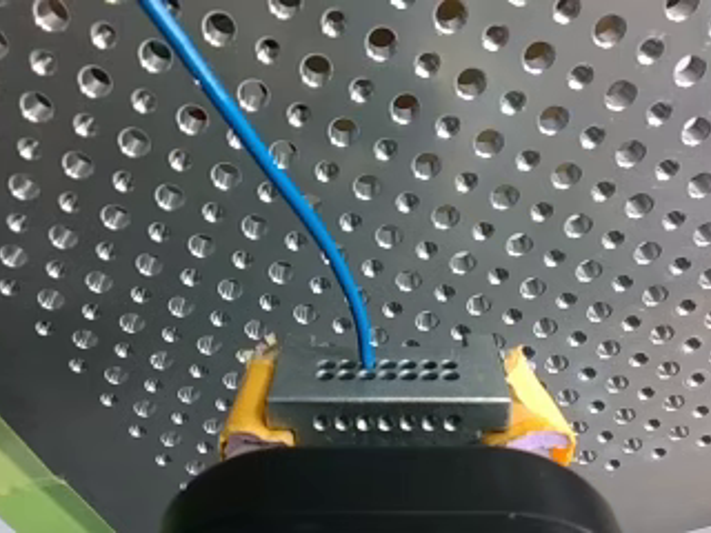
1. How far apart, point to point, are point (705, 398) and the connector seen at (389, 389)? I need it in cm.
21.3cm
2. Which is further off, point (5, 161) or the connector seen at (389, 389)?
point (5, 161)
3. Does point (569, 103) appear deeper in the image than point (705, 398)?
no
